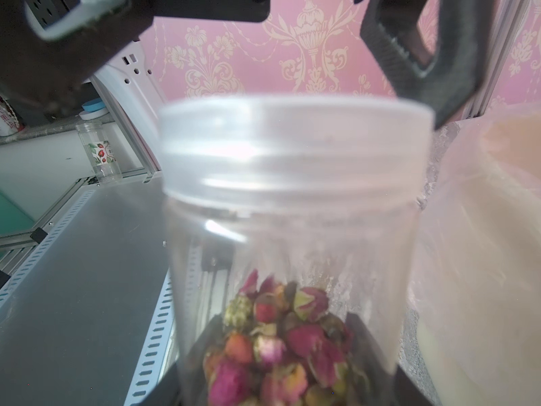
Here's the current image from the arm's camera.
What's the distance from my viewpoint to the spot at x=492, y=75? Report lengths in cm. Round it. Tell me briefly.

The spot at x=492, y=75 is at a depth of 59cm.

the depth at the spot at x=266, y=86? Report lengths in cm. Round it. Tell me briefly.

The spot at x=266, y=86 sits 62cm from the camera.

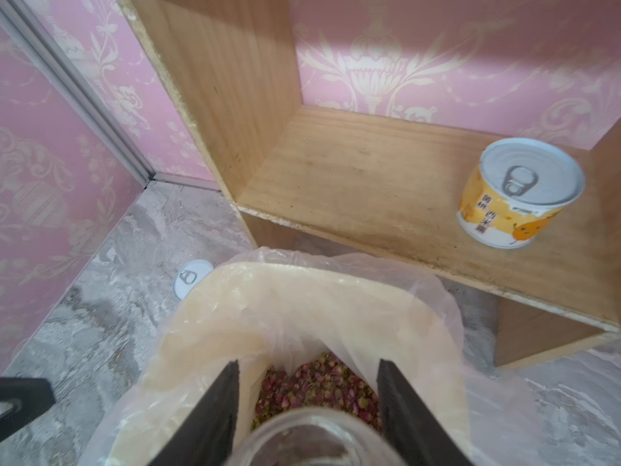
What's the distance from my viewpoint to the spot at x=131, y=423? Report lengths in cm. Round it. Tell me briefly.

The spot at x=131, y=423 is at a depth of 17cm.

the depth at the spot at x=170, y=360? Report lengths in cm. Round it. Tell me briefly.

The spot at x=170, y=360 sits 19cm from the camera.

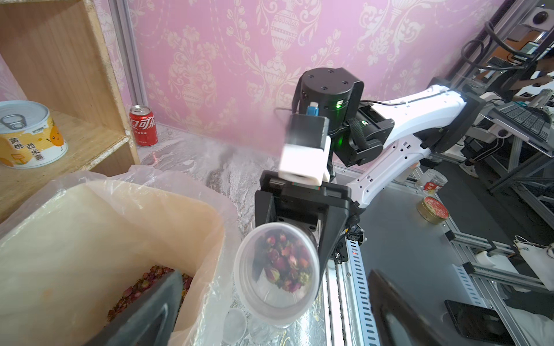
What's the distance from my viewpoint to the lidded jar at x=276, y=266? Report lengths in cm. Round it. Tell me briefly.

The lidded jar at x=276, y=266 is at a depth of 13cm.

the depth at the lined bin at x=210, y=215? Report lengths in cm. Round it. Tell me briefly.

The lined bin at x=210, y=215 sits 26cm from the camera.

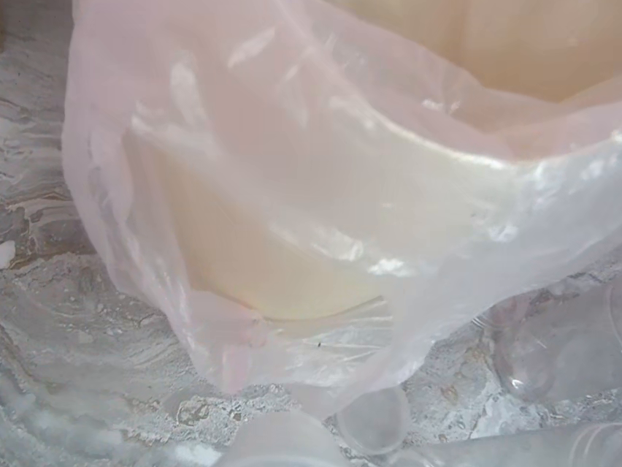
What's the distance from my viewpoint to the small loose lid at x=374, y=422? Report lengths in cm. Round it. Tell me briefly.

The small loose lid at x=374, y=422 is at a depth of 35cm.

the depth at the spot at x=487, y=449? Report lengths in cm. Round it. Tell me briefly.

The spot at x=487, y=449 sits 38cm from the camera.

